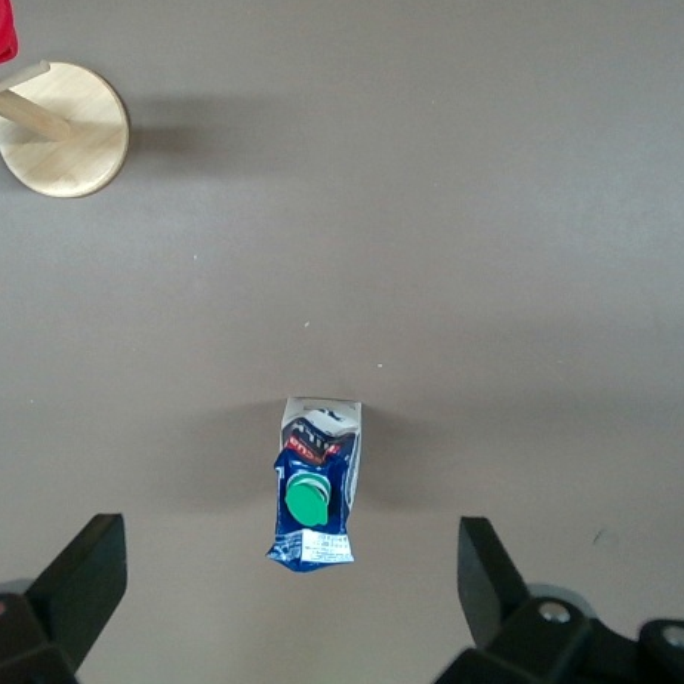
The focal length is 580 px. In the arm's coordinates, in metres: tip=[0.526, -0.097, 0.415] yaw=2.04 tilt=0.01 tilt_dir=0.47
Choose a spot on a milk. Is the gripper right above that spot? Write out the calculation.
Milk: at (320, 504)
Spot straight below the gripper: (318, 357)
Error right in the image ≈ 0.004 m
Error up in the image ≈ -0.074 m
Image right, in the arm's axes = (cos(yaw), sin(yaw)) = (cos(2.04), sin(2.04)) = (-0.452, 0.892)
Image up, in the arm's axes = (-sin(yaw), cos(yaw)) = (-0.892, -0.452)
Move = error right × image right + error up × image up = 0.004 × (-0.452, 0.892) + (-0.074) × (-0.892, -0.452) = (0.064, 0.037) m
Goal = tip + move = (0.526, -0.097) + (0.064, 0.037) = (0.590, -0.060) m
Distance to move = √(0.064² + 0.037²) = 0.074 m
Lined up (within 0.02 m)? 0.074 ≥ 0.02, so no
